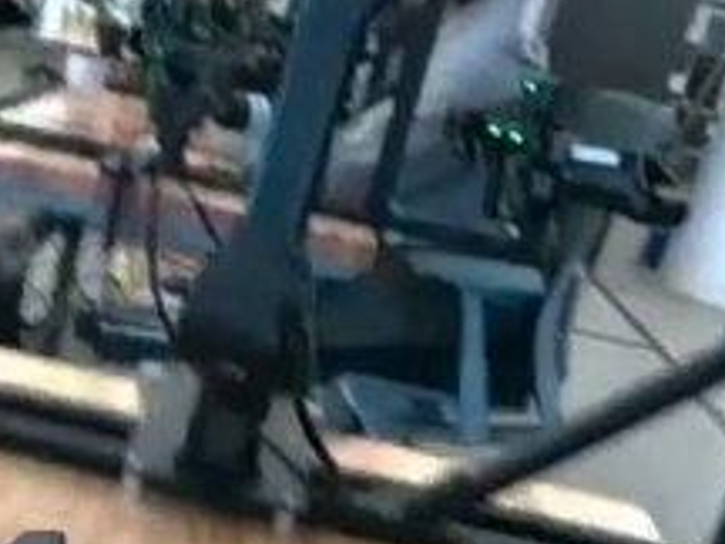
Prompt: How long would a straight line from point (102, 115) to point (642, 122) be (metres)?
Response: Approximately 0.94 m

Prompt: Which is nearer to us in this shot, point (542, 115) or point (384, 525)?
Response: Point (384, 525)

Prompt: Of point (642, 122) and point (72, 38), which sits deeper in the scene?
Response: Point (72, 38)

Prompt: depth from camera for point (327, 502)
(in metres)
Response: Approximately 0.75 m

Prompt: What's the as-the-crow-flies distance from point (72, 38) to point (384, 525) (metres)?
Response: Approximately 1.64 m

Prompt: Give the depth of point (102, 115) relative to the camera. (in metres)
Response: Approximately 2.02 m

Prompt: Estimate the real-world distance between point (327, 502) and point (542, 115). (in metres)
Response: Approximately 1.25 m

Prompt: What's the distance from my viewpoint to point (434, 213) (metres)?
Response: Approximately 1.96 m

